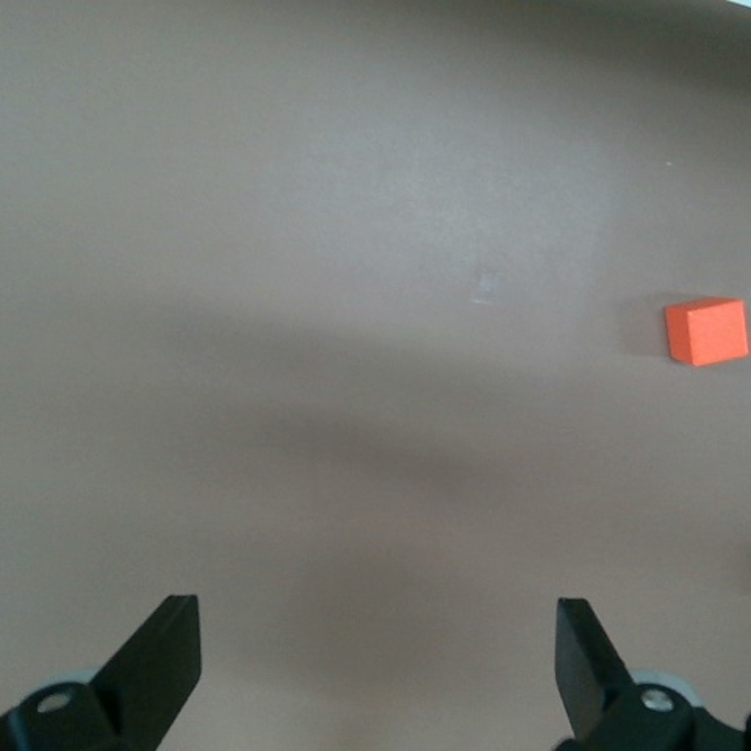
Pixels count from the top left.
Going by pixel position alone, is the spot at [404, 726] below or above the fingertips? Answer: In the shot, the spot at [404, 726] is below the fingertips.
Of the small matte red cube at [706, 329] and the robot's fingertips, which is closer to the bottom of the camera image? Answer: The robot's fingertips are closer to the bottom edge than the small matte red cube at [706, 329].
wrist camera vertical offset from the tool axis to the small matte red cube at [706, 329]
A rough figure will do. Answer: Move 3 in up.
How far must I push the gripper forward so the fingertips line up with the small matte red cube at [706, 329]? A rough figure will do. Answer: 14 in or so.
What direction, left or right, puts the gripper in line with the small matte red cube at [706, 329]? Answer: Right for the small matte red cube at [706, 329].
